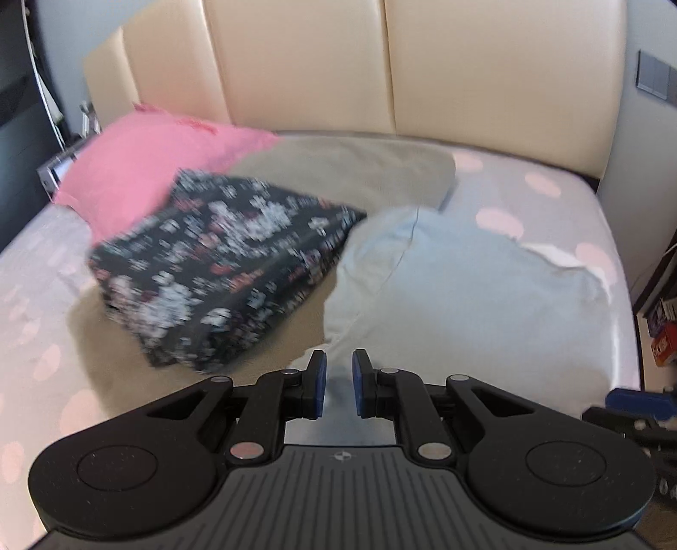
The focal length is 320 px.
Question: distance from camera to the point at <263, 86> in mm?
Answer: 659 millimeters

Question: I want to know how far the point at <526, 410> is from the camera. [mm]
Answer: 69 millimeters

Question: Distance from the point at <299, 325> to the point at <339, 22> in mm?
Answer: 593 millimeters

